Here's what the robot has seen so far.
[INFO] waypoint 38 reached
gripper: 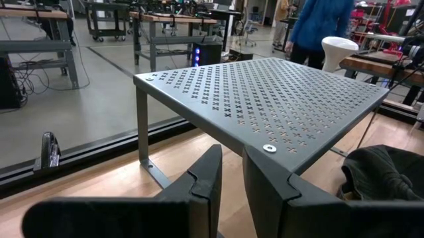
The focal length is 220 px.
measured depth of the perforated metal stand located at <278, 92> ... 24.5 centimeters.
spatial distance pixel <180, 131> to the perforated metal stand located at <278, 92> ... 23.6 centimeters.
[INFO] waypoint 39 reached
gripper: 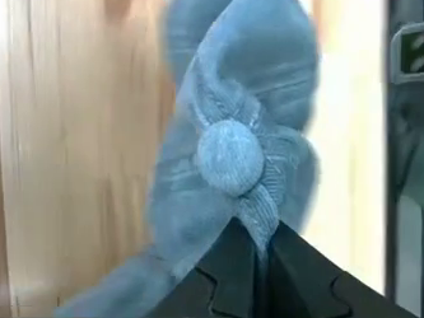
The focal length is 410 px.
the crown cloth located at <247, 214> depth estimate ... 9.9 centimeters.
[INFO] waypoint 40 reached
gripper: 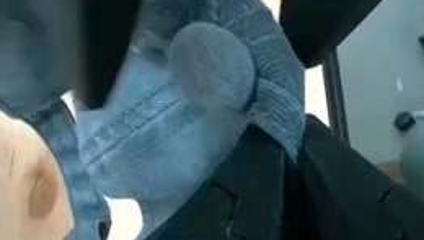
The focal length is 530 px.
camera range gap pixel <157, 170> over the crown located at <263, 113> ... 2.2 centimeters.
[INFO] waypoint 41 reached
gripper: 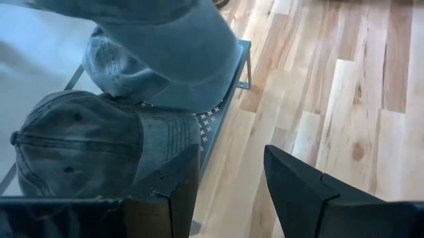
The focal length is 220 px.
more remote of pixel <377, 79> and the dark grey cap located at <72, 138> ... Pixel <377, 79>.
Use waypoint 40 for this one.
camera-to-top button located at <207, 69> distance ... 10.0 centimeters.
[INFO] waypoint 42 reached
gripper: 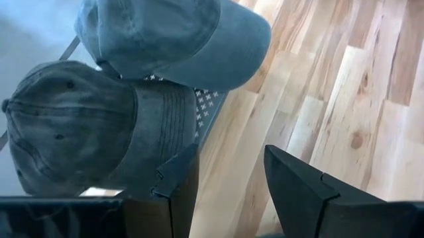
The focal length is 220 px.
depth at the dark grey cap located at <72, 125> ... 23.1 centimeters.
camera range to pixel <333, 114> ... 41.1 centimeters.
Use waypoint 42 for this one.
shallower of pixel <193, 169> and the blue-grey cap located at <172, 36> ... Pixel <193, 169>.
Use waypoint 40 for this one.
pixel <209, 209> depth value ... 6.9 centimeters.
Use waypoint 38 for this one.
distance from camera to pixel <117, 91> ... 259.1 centimeters.
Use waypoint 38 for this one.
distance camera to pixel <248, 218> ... 25.4 centimeters.
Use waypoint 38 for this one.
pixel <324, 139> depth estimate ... 16.1 centimeters.
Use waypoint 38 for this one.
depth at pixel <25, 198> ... 25.3 centimeters.
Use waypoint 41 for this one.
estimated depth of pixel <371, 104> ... 42.0 centimeters.
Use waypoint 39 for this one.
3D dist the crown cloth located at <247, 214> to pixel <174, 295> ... 3.8 centimeters.
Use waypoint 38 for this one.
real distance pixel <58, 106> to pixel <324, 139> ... 259.9 centimeters.
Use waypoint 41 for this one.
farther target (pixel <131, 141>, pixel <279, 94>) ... Pixel <279, 94>.
